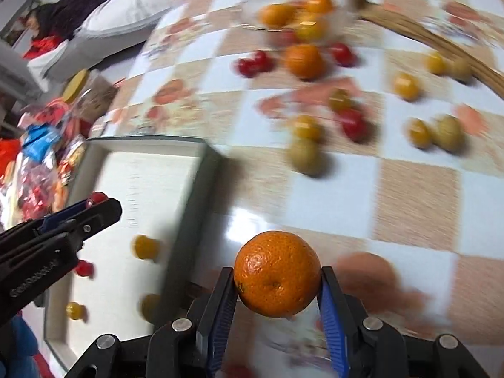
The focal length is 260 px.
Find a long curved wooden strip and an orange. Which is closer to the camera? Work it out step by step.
Long curved wooden strip: at (366, 13), depth ≈ 22.4 cm
Orange: at (276, 275), depth ≈ 10.3 cm
Depths: 10.3 < 22.4
Closer to the camera: orange
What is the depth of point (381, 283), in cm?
16.3
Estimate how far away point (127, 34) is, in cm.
110.2
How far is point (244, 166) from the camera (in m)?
0.221
